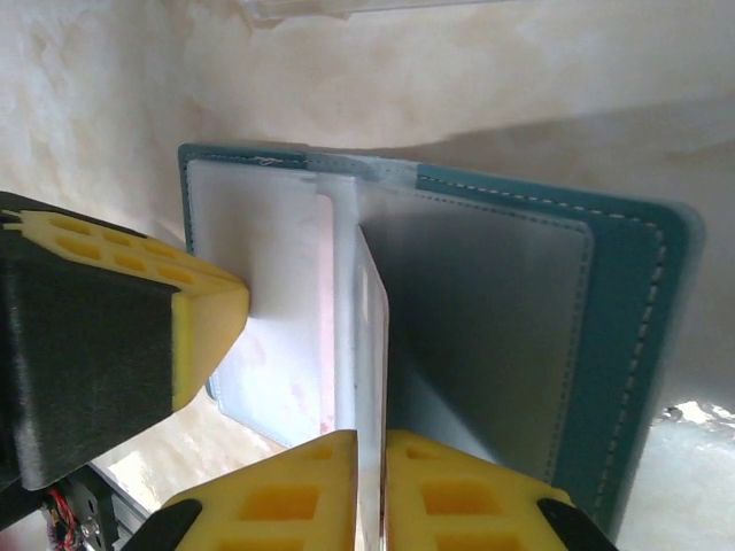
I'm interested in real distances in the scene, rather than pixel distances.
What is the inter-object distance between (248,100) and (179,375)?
0.084 m

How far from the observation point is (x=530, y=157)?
9.8 centimetres

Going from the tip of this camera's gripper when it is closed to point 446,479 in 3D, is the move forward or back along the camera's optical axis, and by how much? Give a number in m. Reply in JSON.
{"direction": "back", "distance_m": 0.023}

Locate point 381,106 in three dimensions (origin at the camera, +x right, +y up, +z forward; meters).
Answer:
(0.004, 0.044, 0.114)

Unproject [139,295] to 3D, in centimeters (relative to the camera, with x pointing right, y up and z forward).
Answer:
(-5.2, -0.3, 10.2)

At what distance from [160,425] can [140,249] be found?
14.5 centimetres

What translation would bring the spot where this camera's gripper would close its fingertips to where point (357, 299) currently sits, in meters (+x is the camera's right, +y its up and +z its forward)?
(-0.003, 0.030, 0.030)

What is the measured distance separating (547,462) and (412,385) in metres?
0.038

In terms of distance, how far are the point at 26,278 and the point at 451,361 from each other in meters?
0.095

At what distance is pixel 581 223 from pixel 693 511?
0.069 m

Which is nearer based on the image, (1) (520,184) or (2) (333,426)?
(1) (520,184)

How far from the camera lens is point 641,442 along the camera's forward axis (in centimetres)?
9.9

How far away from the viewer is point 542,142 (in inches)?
3.77

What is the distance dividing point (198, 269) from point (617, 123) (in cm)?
11.4

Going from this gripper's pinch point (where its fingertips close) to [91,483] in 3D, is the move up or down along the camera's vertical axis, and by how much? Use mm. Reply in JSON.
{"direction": "down", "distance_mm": 106}

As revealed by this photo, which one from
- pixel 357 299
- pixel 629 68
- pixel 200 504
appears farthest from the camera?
pixel 357 299

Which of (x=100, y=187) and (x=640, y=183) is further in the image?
(x=100, y=187)

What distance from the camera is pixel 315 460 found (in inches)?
2.99

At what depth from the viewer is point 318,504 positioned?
64mm

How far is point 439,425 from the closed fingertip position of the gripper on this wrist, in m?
0.035

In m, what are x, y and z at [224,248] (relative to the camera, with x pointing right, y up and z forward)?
(-0.048, 0.011, 0.150)

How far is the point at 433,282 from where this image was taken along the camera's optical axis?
0.113m

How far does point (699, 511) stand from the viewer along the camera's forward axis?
0.098 m

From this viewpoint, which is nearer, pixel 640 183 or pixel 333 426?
pixel 640 183

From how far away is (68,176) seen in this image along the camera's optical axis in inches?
8.58

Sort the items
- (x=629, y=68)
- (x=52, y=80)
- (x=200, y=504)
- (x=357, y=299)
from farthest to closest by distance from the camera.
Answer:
(x=52, y=80) > (x=357, y=299) > (x=629, y=68) > (x=200, y=504)

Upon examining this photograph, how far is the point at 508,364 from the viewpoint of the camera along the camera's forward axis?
0.108 meters
